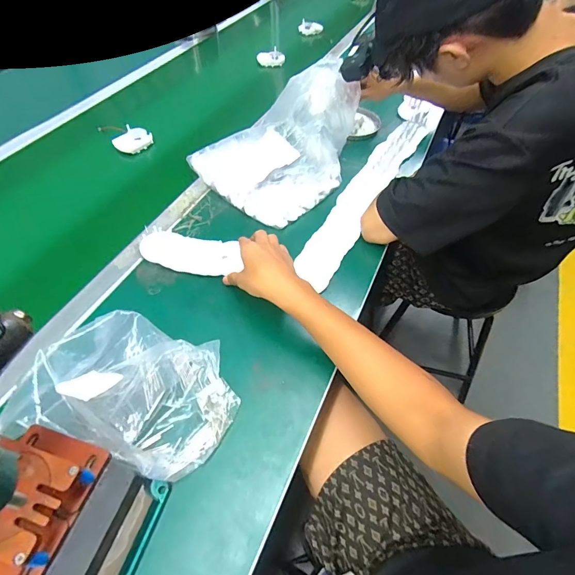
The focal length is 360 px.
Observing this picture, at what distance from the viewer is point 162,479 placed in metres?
0.372

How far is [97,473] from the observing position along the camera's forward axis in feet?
1.089

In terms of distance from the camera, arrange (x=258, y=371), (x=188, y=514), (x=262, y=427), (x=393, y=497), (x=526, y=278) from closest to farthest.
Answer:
(x=188, y=514) < (x=262, y=427) < (x=258, y=371) < (x=393, y=497) < (x=526, y=278)

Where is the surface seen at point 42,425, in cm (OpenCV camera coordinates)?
(-24.1, 13.6, 35.6)

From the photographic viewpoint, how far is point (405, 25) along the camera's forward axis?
479mm

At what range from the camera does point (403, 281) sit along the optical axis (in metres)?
0.869

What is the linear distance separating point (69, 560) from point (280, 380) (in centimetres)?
25.7

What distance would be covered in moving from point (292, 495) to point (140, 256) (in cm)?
71.7

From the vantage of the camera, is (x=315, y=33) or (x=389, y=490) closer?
(x=389, y=490)

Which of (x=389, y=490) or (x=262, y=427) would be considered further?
(x=389, y=490)

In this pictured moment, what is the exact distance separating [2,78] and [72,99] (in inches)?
5.64

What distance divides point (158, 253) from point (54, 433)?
291 millimetres

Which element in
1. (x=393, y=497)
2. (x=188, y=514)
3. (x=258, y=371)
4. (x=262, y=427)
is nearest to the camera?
(x=188, y=514)

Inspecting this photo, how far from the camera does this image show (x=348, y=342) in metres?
0.415

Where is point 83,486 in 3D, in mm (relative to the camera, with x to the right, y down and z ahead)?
(-181, 177, 322)

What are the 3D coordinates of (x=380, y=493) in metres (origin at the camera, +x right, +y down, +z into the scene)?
(0.134, 0.295, 0.518)

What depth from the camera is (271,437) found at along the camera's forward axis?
41.4cm

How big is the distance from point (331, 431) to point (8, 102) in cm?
103.1

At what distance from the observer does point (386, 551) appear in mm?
482

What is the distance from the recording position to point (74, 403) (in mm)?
356

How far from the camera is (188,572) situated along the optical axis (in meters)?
0.346

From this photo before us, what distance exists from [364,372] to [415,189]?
0.965 feet

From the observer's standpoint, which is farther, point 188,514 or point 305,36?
point 305,36
